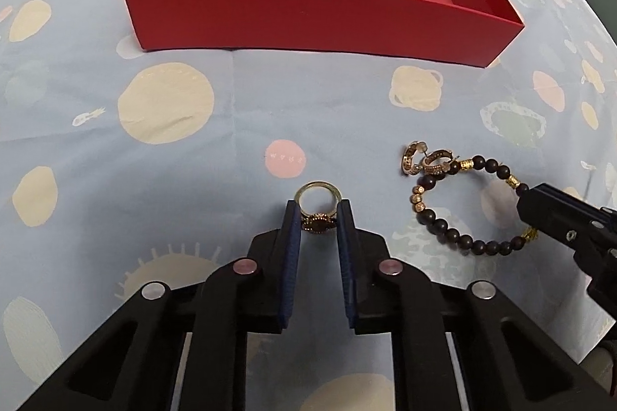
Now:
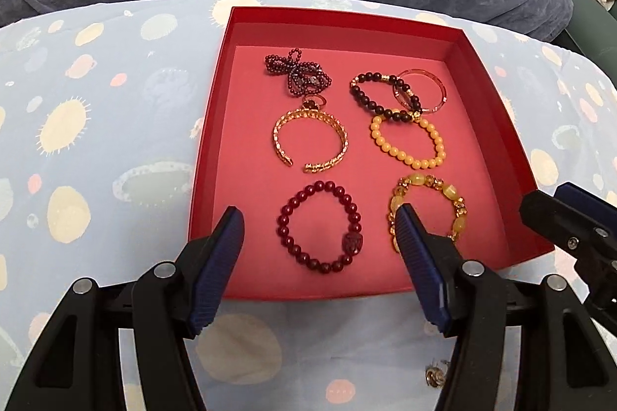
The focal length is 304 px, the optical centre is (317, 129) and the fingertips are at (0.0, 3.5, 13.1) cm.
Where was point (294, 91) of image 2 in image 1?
out of view
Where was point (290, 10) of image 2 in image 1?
out of view
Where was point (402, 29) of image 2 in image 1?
out of view
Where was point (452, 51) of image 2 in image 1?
out of view
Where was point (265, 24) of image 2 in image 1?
out of view
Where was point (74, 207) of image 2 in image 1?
[37, 12]
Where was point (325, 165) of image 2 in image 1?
out of view
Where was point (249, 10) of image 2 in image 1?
out of view
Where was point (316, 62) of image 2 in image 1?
out of view
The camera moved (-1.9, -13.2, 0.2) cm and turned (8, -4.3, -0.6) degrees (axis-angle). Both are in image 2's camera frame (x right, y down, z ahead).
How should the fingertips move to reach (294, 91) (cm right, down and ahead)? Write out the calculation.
Same point in image 1: out of view, so can't triangulate
Estimated depth: about 25.9 cm
Right of the camera = (x - centre x) * depth / focal length = (294 - 317) * 25.9 / 304 = -2.0 cm
Down from the camera = (y - centre y) * depth / focal length = (91 - 129) * 25.9 / 304 = -3.2 cm
Offset = (right, down, depth) - fingertips = (-2.0, -3.2, 25.9) - (0.0, 3.5, 13.1) = (-2.0, -6.7, 12.8) cm
Would closing now pinch that exact spot? no
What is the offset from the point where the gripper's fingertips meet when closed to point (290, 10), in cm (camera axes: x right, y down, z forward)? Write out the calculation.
Same point in image 1: out of view, so can't triangulate
Estimated depth: about 26.8 cm
Right of the camera: about -2.5 cm
Down from the camera: about -11.2 cm
Offset = (right, down, depth) - fingertips = (-2.5, -11.2, 26.8) - (0.0, 3.5, 13.1) = (-2.5, -14.7, 13.7) cm
Would closing now pinch that exact spot? no
